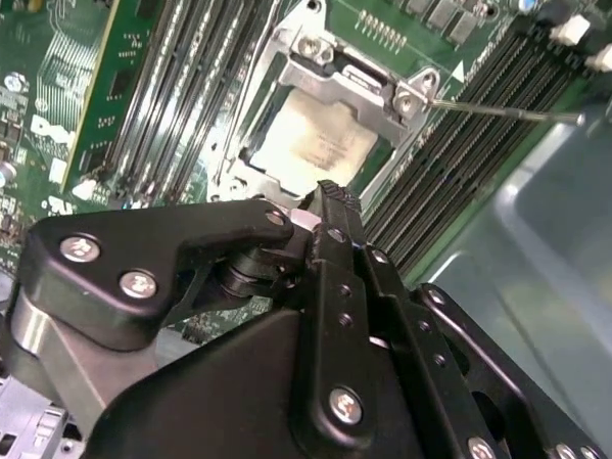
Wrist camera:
**Question:** Pick the nearer of the surface at (x=116, y=276) and the surface at (x=45, y=44).
**Answer:** The surface at (x=116, y=276)

**Question:** From the camera's point of view, which is nearer: the cpu cover seen at (x=359, y=82) or the surface at (x=297, y=369)?
**Answer:** The surface at (x=297, y=369)

**Question:** closer to camera: the surface at (x=307, y=217) or the surface at (x=413, y=140)?
**Answer:** The surface at (x=307, y=217)

